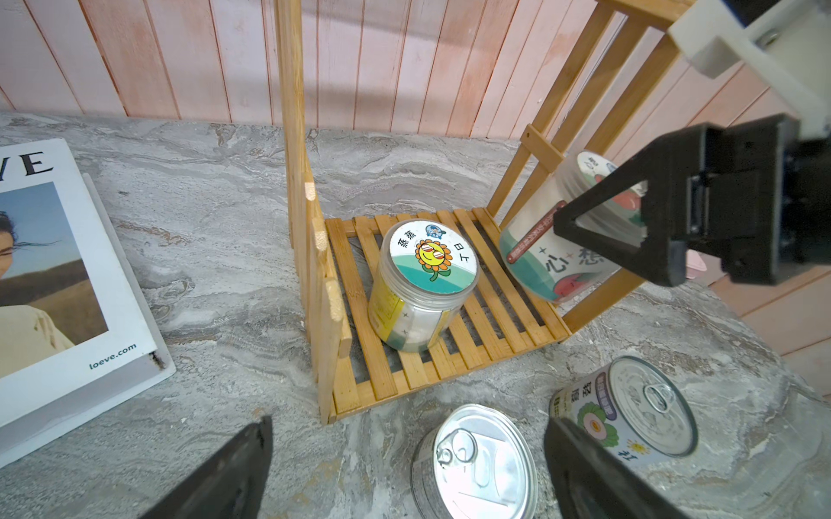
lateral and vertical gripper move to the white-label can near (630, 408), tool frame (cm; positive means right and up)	17.4, -10.8
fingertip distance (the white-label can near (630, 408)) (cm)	22.5
